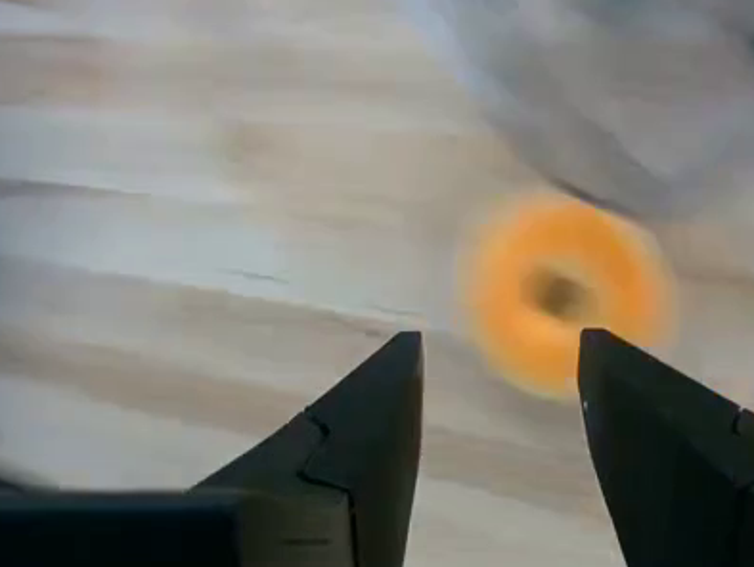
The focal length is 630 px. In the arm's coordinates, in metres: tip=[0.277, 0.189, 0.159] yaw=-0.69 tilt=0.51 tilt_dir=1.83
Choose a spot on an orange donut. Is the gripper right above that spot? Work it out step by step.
Orange donut: at (565, 271)
Where the gripper would land: (636, 287)
Gap right in the picture ≈ -0.026 m
Gap up in the picture ≈ 0.005 m
Picture right, in the arm's axes = (cos(yaw), sin(yaw)) = (cos(-0.69), sin(-0.69)) = (0.771, -0.637)
Picture up, in the arm's axes = (-sin(yaw), cos(yaw)) = (0.637, 0.771)
Move = gap right · picture right + gap up · picture up = -0.026 · (0.771, -0.637) + 0.005 · (0.637, 0.771) = (-0.017, 0.020) m
New position = tip + move = (0.277, 0.189) + (-0.017, 0.020) = (0.260, 0.209) m
Length of the move = √((-0.017)² + 0.020²) = 0.026 m
Lined up (within 0.02 m)? 0.026 ≥ 0.02, so no
